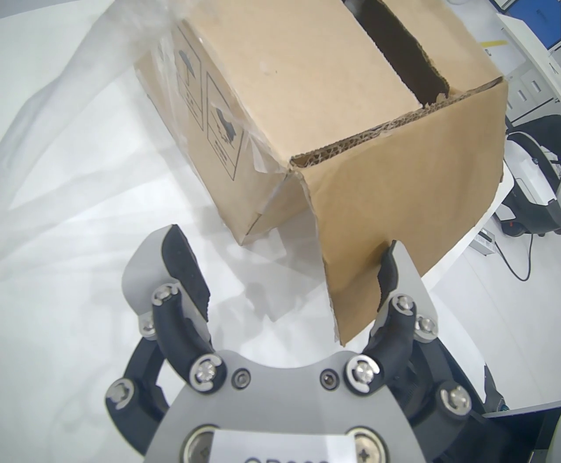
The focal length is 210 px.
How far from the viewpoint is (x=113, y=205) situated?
7.96 inches

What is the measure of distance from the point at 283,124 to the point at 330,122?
2.5 centimetres

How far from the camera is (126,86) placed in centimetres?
23.4

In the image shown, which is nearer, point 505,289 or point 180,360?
point 180,360

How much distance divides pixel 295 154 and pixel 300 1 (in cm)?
10.5

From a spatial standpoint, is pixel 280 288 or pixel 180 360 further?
pixel 280 288

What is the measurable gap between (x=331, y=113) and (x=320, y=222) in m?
0.054

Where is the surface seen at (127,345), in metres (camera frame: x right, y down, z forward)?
(-0.139, 0.101, 0.177)

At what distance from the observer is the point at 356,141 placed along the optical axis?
3.78 inches

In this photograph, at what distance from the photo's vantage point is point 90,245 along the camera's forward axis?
0.188 metres

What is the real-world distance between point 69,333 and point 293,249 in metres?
0.223

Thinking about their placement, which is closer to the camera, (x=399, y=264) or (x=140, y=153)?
(x=399, y=264)

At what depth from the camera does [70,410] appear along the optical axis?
0.151 metres

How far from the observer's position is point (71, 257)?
180 mm

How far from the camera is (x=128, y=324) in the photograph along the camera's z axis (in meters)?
0.182

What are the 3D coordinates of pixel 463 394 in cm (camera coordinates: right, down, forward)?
(5.7, 5.2, 6.0)

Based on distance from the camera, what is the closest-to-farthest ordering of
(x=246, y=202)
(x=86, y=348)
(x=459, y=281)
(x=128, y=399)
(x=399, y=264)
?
1. (x=128, y=399)
2. (x=399, y=264)
3. (x=246, y=202)
4. (x=86, y=348)
5. (x=459, y=281)

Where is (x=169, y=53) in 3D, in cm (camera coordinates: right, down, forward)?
(-6.9, -10.7, 11.8)

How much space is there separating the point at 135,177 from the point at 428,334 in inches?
10.67

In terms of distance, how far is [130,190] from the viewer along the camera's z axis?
0.211 metres

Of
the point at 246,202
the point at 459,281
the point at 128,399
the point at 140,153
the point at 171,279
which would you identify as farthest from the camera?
the point at 459,281

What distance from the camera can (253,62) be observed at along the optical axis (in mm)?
92
